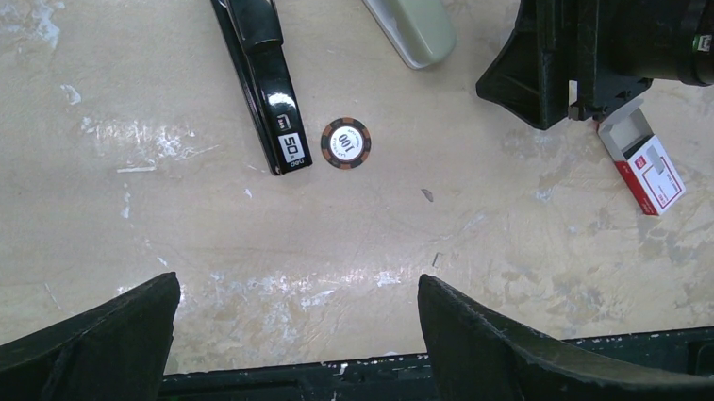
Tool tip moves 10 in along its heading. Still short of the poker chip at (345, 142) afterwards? no
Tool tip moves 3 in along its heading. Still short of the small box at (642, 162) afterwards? yes
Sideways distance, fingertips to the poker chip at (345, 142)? 0.028 m right
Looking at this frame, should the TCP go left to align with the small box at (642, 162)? no
